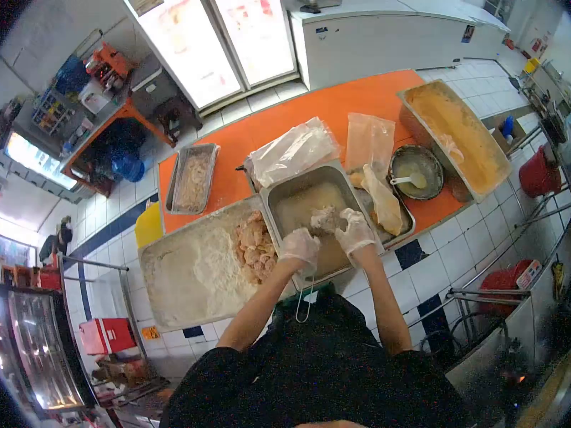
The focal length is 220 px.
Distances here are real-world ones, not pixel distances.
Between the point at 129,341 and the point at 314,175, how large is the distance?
217.2 cm

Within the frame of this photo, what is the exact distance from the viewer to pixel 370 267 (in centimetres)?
45.2

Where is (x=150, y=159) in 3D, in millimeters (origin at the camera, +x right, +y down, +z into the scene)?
(-1406, -559, 1922)

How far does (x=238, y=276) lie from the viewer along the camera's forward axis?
717 millimetres

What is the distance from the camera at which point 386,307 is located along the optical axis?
1.358 ft

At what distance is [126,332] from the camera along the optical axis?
4.726ft

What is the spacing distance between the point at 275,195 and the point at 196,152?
42.0cm

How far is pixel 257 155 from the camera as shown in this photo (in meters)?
0.68

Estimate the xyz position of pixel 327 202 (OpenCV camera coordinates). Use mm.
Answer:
(136, -38, 706)

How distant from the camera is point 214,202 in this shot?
827 millimetres

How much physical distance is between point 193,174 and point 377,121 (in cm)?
72.9

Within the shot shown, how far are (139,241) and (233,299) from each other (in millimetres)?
739

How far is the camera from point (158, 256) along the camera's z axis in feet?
2.38

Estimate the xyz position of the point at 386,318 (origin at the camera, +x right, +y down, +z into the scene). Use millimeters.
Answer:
(218, 229, 406)

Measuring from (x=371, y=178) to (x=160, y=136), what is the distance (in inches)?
83.69

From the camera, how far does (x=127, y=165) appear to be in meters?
1.97

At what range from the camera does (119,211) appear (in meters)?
1.92

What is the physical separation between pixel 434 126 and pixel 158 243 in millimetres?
1187
